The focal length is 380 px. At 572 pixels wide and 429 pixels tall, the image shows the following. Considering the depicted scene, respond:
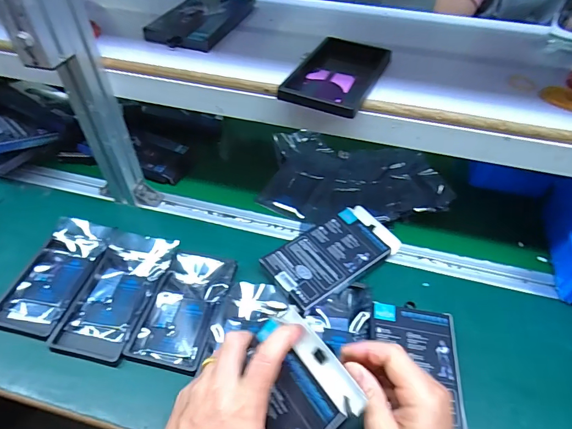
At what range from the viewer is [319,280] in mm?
501

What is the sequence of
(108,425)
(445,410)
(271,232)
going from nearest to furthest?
(445,410)
(108,425)
(271,232)

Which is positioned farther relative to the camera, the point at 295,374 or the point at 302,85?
the point at 302,85

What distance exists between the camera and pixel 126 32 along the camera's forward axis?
537 mm

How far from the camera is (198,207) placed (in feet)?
2.100

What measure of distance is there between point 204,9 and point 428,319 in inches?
21.05

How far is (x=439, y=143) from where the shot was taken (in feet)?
1.501

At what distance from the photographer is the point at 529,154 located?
43.3 centimetres

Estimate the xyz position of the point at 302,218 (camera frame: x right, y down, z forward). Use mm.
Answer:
(27, 7, 619)

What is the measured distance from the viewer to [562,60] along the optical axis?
55.0 cm

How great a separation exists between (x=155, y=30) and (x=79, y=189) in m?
0.308

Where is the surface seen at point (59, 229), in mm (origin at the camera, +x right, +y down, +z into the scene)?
(-334, 22, 563)

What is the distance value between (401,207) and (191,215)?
0.340m

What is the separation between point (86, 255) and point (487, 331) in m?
0.556

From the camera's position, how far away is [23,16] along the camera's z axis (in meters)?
0.384

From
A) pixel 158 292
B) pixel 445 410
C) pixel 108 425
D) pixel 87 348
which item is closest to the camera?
pixel 445 410

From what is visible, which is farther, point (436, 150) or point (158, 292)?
point (158, 292)

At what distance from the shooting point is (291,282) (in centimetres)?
49.6

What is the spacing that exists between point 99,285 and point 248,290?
0.204 m

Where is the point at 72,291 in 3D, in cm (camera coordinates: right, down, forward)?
(-28.5, 10.3, 51.1)

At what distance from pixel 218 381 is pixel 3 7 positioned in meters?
0.412

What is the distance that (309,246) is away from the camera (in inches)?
21.19

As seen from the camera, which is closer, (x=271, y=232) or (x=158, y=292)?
(x=158, y=292)
